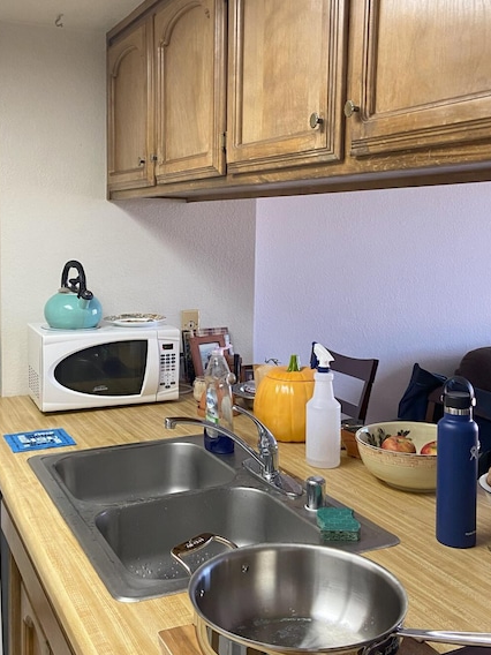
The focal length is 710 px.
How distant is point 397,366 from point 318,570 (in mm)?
2505

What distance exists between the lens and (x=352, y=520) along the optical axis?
1.38 metres

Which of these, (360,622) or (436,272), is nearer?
(360,622)

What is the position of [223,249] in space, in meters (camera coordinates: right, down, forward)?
(-0.09, -0.30, 2.71)

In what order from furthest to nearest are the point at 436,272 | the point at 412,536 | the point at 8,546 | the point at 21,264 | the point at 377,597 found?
the point at 436,272
the point at 21,264
the point at 8,546
the point at 412,536
the point at 377,597

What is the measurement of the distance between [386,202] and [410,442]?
195 centimetres

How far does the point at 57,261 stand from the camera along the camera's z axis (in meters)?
2.48

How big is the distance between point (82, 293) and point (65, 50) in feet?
2.83

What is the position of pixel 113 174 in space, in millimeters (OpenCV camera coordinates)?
(-465, -539, 2461)

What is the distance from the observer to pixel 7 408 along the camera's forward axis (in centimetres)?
232

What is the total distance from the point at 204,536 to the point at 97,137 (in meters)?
1.66

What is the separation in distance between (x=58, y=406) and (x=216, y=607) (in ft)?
4.23

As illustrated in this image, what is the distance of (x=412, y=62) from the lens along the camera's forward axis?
1.12m

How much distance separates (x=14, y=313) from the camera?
2429 mm

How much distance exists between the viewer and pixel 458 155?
1.06 m

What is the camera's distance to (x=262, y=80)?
1519mm

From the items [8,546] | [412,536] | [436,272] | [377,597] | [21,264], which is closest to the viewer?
[377,597]

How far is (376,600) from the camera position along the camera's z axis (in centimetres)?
105

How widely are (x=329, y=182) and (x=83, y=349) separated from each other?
97 cm

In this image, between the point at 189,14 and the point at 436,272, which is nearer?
the point at 189,14

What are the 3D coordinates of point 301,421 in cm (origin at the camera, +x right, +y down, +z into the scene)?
(15, 26, 199)

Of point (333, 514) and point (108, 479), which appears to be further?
point (108, 479)

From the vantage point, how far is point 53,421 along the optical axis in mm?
2176
